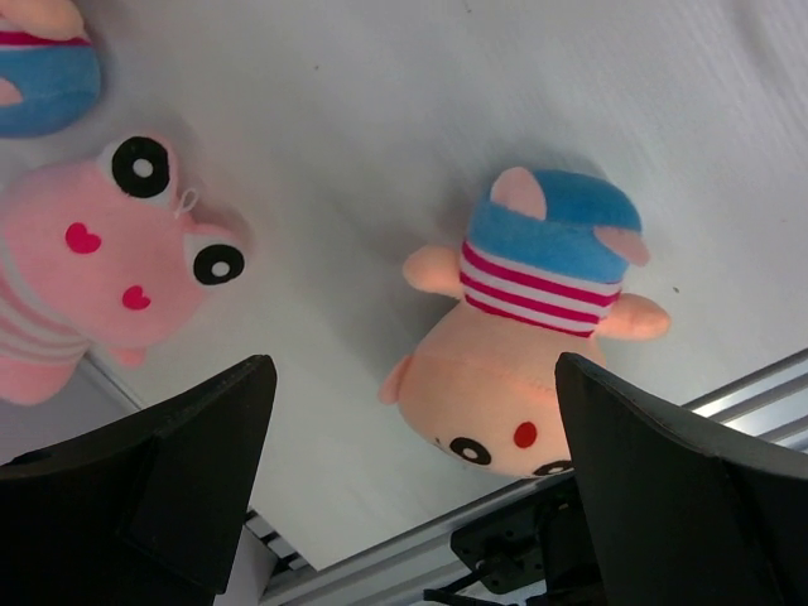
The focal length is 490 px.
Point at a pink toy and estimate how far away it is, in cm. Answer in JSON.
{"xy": [107, 261], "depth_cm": 24.8}
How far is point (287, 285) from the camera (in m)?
0.323
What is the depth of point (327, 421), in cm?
36.4
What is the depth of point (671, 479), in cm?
8.2
